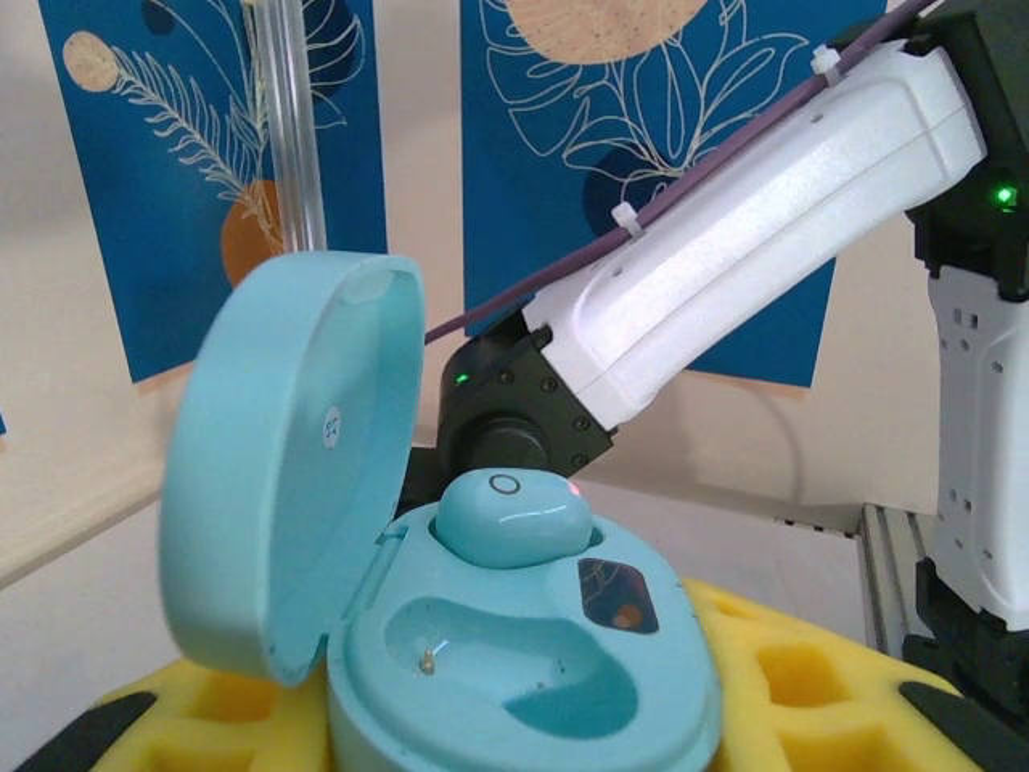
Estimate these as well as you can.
> With col = int(2 * x / width), which index would the lid get, column 0 or column 1?
1: column 1
2: column 0
2: column 0
> If the robot grabbed at the view's centre and missed the lid, on which side of the lid did that attempt land, right or left?
1: left
2: right
2: right
> First claim: the lid is nearer the camera than the light blue earbud at pixel 502,518. Second claim: the light blue earbud at pixel 502,518 is nearer the camera than the lid. Which is false, the second claim or the first claim?
1: the first claim
2: the second claim
2: the second claim
